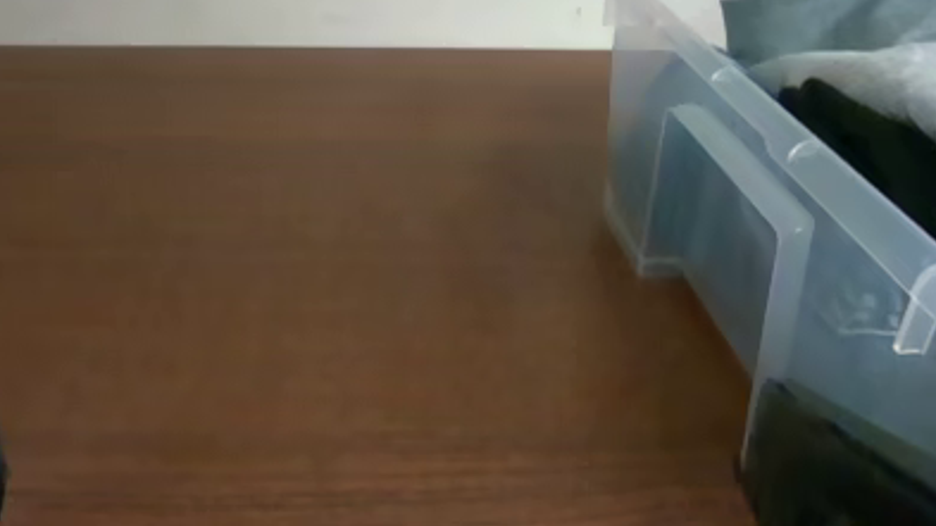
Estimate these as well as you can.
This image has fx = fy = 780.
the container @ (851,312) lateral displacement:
Right by 146 millimeters
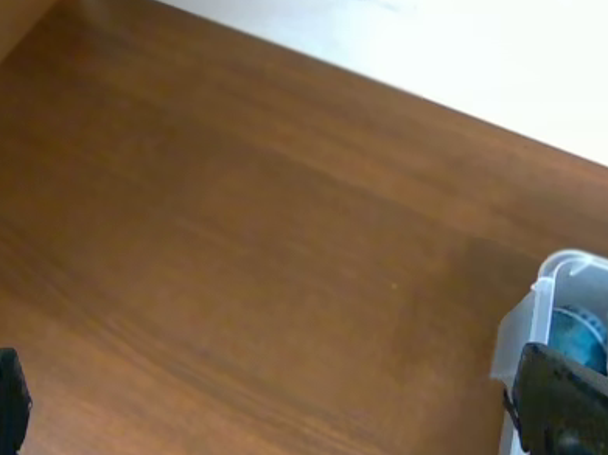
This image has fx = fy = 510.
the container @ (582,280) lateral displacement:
Right by 241 millimeters
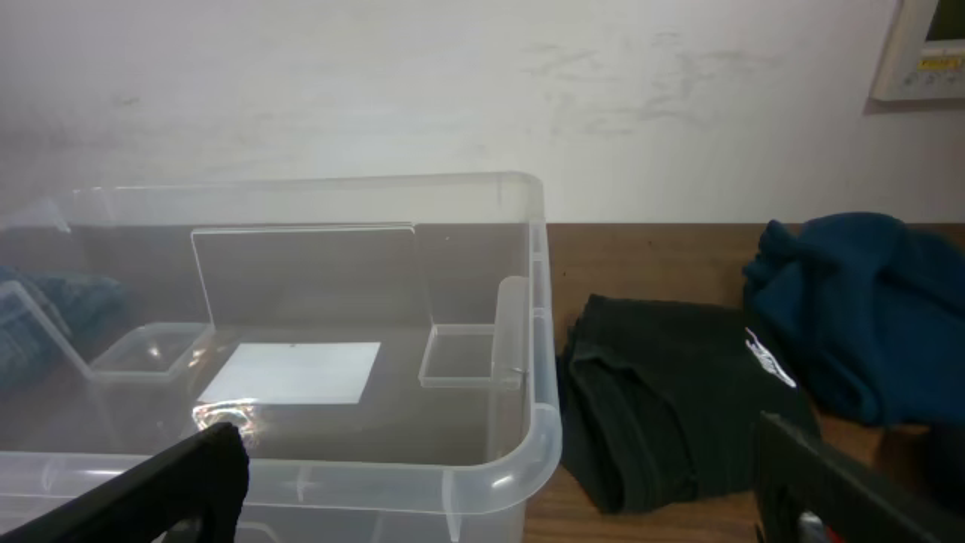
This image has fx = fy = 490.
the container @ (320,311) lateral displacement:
Left by 142 millimeters
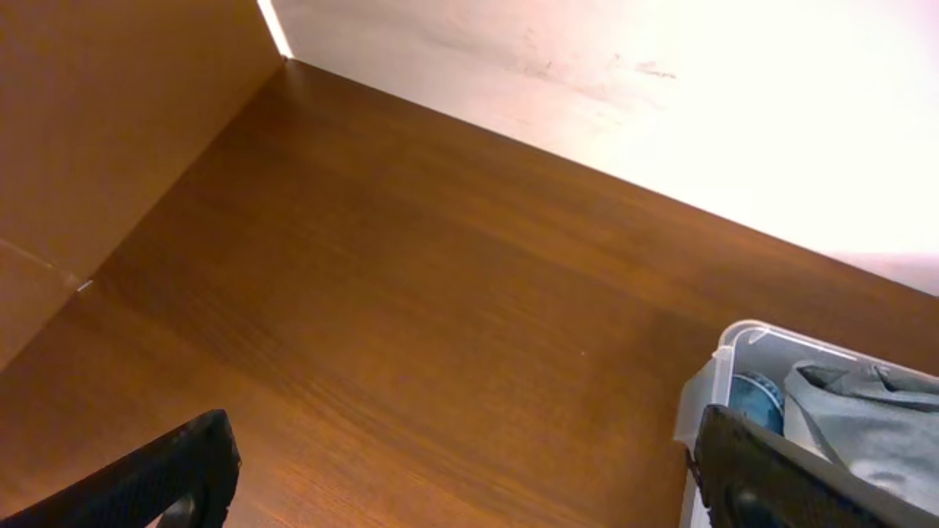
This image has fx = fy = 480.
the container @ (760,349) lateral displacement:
Right by 243 millimeters
